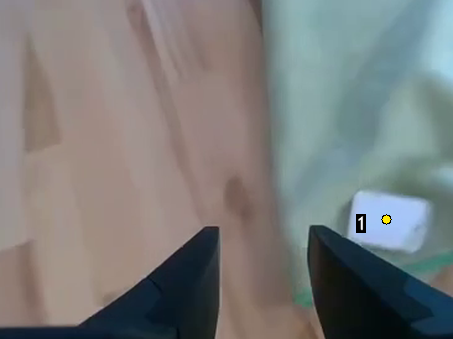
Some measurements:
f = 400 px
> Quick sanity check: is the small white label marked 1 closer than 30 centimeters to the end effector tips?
yes
